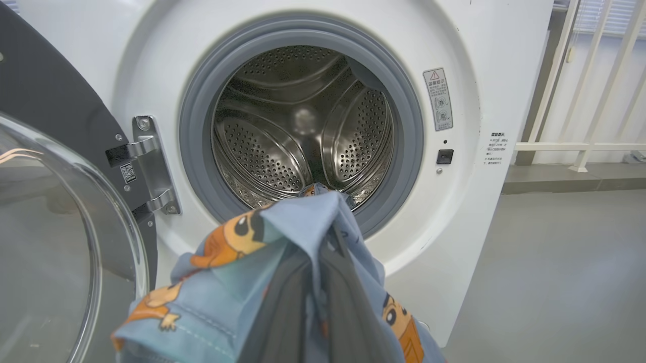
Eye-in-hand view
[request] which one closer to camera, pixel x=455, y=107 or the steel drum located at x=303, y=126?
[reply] Pixel x=455, y=107, it seems.
